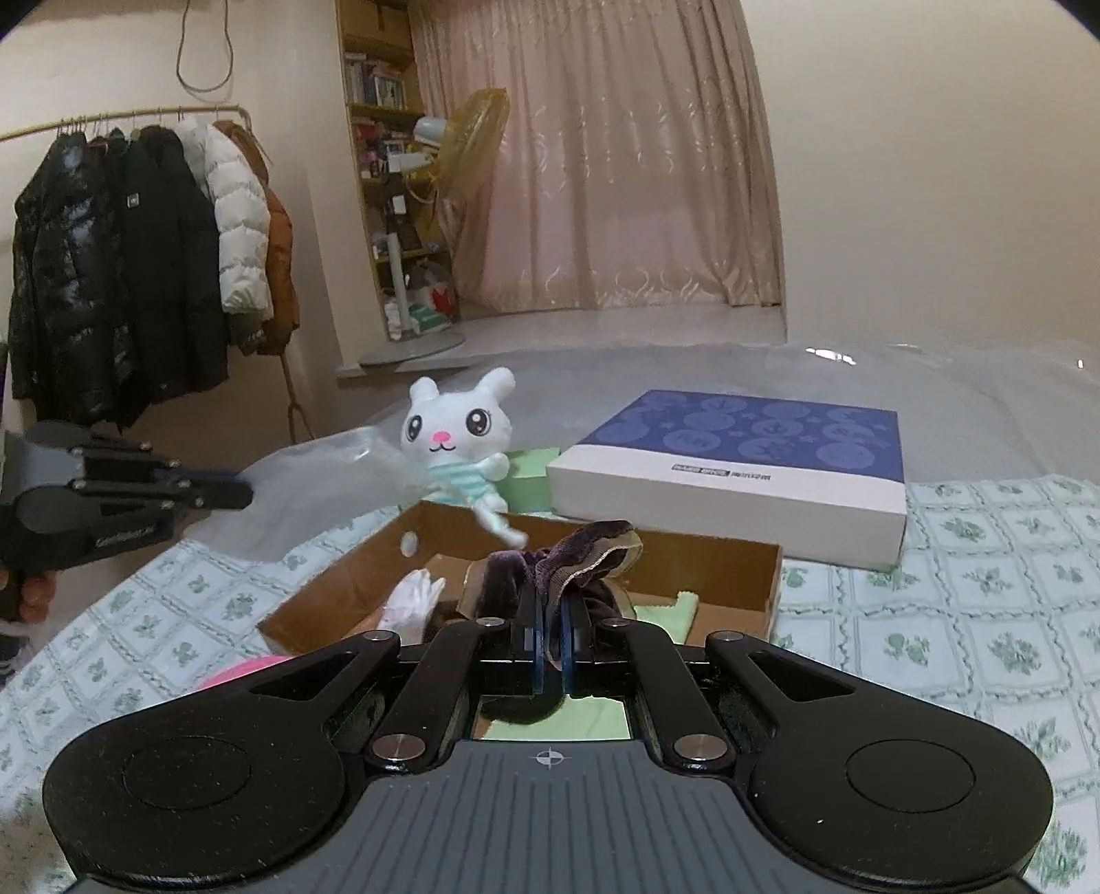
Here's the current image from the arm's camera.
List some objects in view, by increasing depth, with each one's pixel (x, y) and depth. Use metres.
- light green cloth: [587, 718], 0.304 m
- brown cardboard box: [735, 582], 0.369 m
- blue and white box: [816, 481], 0.419 m
- white plush toy: [463, 439], 0.521 m
- light green box: [525, 489], 0.561 m
- black jacket: [146, 223], 0.740 m
- black jacket: [196, 247], 0.854 m
- white puffer jacket: [220, 169], 0.865 m
- electric fan: [456, 154], 1.436 m
- pink curtain: [634, 167], 1.731 m

